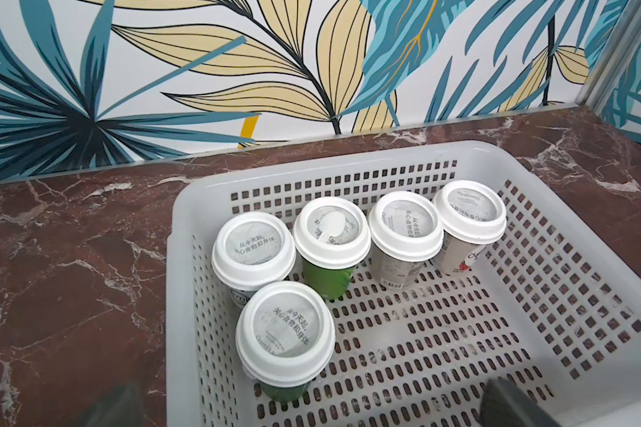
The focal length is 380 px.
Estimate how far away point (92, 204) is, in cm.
46.7
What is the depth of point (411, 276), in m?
0.38
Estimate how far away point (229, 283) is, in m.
0.31
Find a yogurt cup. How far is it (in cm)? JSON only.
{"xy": [255, 246], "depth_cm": 33.7}
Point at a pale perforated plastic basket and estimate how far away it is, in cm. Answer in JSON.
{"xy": [550, 319], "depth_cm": 35.8}
